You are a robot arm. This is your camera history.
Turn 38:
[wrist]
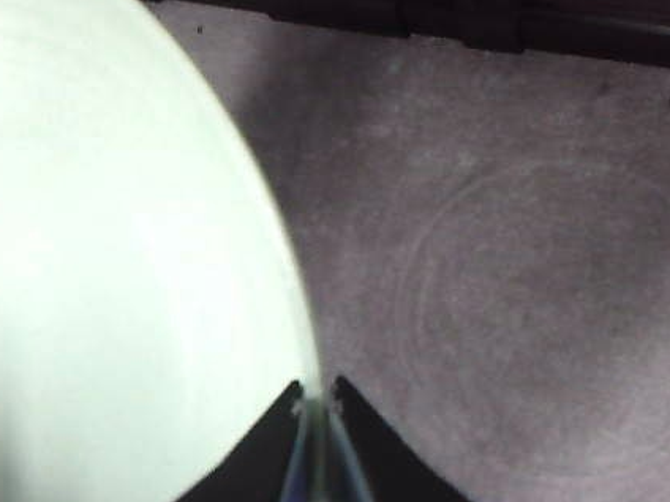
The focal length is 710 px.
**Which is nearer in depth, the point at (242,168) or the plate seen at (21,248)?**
point at (242,168)

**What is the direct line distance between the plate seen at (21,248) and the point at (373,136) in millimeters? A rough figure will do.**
170

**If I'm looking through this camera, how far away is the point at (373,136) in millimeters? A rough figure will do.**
308

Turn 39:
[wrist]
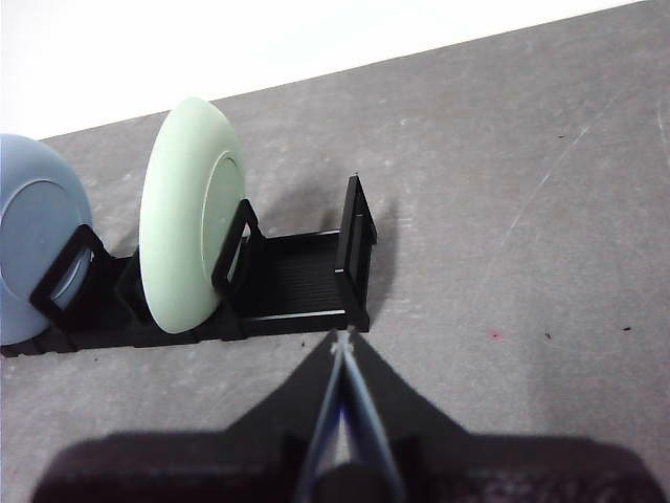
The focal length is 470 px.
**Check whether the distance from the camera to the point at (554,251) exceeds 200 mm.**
Yes.

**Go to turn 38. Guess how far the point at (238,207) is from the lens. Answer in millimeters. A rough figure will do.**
150

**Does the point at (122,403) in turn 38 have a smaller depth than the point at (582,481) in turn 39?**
No.

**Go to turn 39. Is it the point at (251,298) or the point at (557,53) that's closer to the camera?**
point at (251,298)

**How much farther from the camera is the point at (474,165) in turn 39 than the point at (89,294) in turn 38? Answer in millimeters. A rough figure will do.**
339

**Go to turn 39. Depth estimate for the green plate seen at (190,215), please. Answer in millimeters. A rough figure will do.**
331

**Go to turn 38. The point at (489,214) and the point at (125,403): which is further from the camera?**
point at (489,214)

